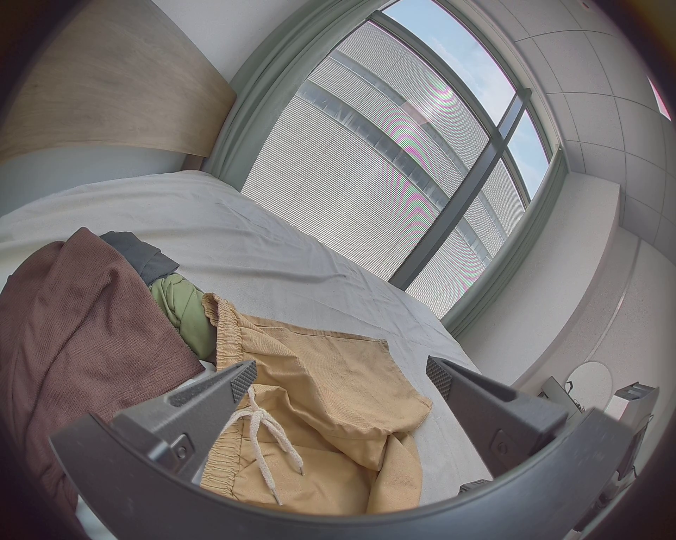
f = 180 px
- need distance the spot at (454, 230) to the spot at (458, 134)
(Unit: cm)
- 72.8 cm
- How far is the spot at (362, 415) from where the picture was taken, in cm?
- 21.0 cm
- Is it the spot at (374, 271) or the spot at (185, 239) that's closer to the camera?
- The spot at (185, 239)
